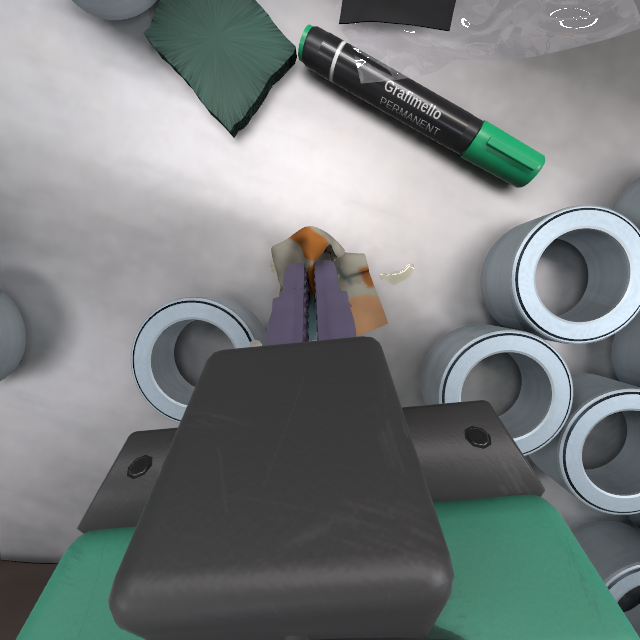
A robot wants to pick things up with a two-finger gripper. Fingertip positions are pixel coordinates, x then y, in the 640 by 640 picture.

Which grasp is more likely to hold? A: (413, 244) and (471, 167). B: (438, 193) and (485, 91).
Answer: B

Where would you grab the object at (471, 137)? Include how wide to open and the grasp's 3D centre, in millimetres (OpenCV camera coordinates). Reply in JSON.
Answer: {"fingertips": [[404, 153], [448, 93]], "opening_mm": 39, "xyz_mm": [59, -109, 161]}

